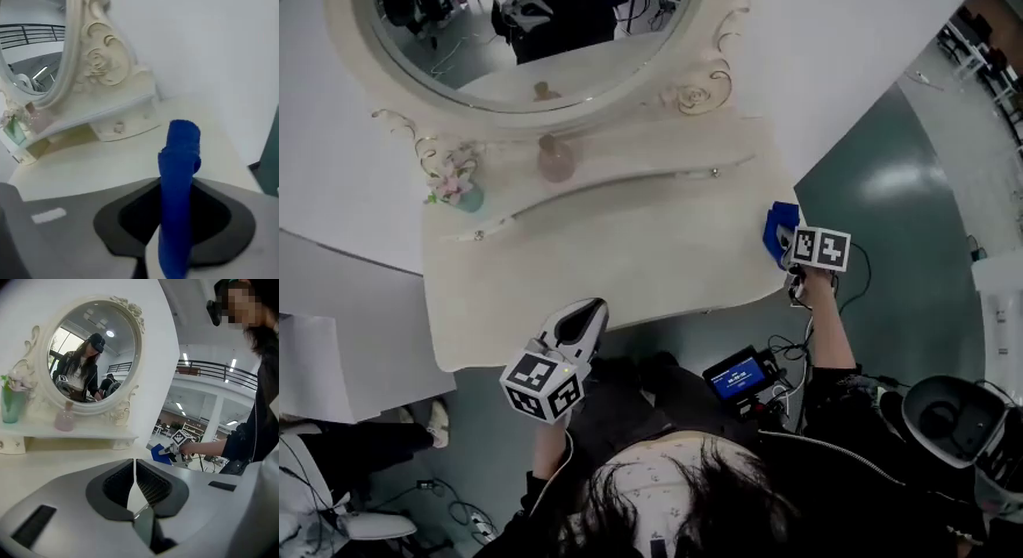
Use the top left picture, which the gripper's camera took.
- Is the spot at pixel (217, 129) set back farther from the camera than the cream worktop @ (98, 165)? True or false?
- False.
- Can you tell how far the spot at pixel (263, 40) is from the camera (cm)?
- The camera is 14.7 cm from the spot at pixel (263, 40).
- how far is it the spot at pixel (217, 129) to the cream worktop @ (98, 165)
I need it in cm.
- Around 27.1 cm.
- the depth at the spot at pixel (267, 59) (cm)?
- Close to 18.1 cm.
- the camera and the spot at pixel (118, 149) less than 20 cm apart? True or false?
- False.
- Compute the depth of the spot at pixel (232, 110) in camera coordinates. I need it in cm.
- Approximately 35.3 cm.
